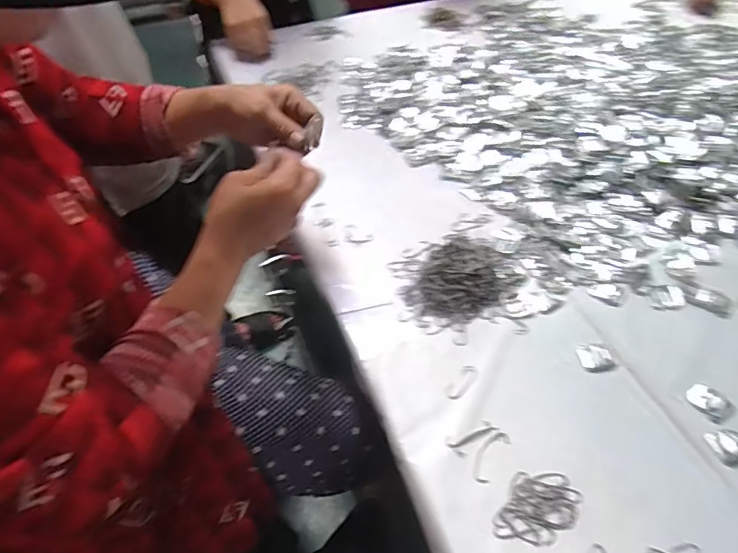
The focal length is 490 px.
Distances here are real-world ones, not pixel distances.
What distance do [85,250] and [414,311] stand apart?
33.6cm

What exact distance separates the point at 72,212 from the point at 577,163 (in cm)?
62.3

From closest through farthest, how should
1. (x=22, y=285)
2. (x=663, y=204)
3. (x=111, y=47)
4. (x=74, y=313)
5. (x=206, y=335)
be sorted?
(x=22, y=285)
(x=74, y=313)
(x=206, y=335)
(x=663, y=204)
(x=111, y=47)

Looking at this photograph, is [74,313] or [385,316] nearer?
[74,313]

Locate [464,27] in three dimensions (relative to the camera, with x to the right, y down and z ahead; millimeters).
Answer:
(205, -538, 1056)

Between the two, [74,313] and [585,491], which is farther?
[585,491]

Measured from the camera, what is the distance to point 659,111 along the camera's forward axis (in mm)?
745

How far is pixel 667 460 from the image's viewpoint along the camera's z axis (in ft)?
1.475

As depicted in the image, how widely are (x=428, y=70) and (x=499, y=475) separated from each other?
72.7 centimetres

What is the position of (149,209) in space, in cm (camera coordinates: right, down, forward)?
(-38.0, -11.6, 84.5)

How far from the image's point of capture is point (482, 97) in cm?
84.3

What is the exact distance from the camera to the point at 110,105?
1.799 ft

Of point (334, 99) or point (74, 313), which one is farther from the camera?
point (334, 99)

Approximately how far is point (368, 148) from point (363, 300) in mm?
310

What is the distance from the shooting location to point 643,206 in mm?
666

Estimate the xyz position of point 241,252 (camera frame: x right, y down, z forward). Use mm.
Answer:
(-106, -20, 410)

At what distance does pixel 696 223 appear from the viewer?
0.651m

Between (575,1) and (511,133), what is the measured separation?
62.5cm

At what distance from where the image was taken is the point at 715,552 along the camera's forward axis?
0.402 meters

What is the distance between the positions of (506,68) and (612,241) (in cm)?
45.1

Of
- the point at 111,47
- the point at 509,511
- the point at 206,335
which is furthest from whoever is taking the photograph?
the point at 111,47

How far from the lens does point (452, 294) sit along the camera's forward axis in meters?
0.554

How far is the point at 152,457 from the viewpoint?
0.347 metres
